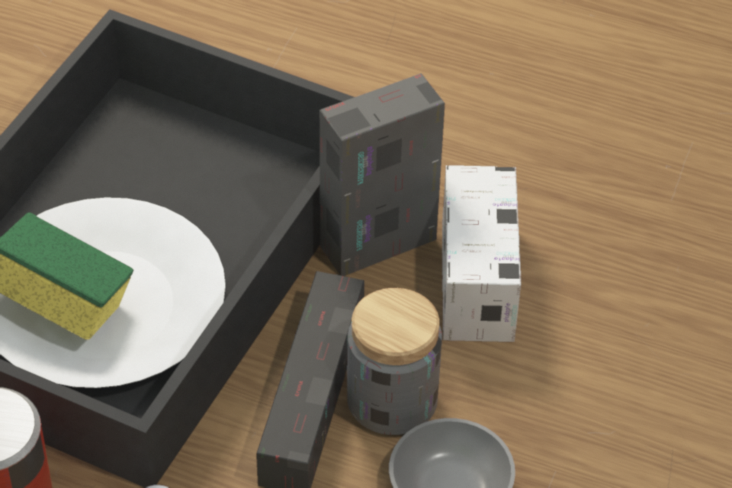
1. Quick question, how long is the jar? Tell me briefly.
Roughly 0.12 m at its longest.
2. The box at 480,254 from the sponge at 60,276, distance? Tell me briefly.
I get 0.33 m.
3. how long is the box at 480,254 actually, not in the image
Tell me briefly.
Around 0.14 m long.
4. teleop here, will the box at 480,254 fit between the pads at 0.1 m open? Write 1 for yes and 0 for no.
1
5. Tell me if the jar would slide into a 0.03 m opening without touching the sides. Write 1 for yes and 0 for no.
0
6. Tell me how far into the scene the sponge at 60,276 sits, measured from the camera. Tell me briefly.
1.55 m or so.
7. Distance of the jar from the lens? Tell me briefly.
1.47 m from the camera.
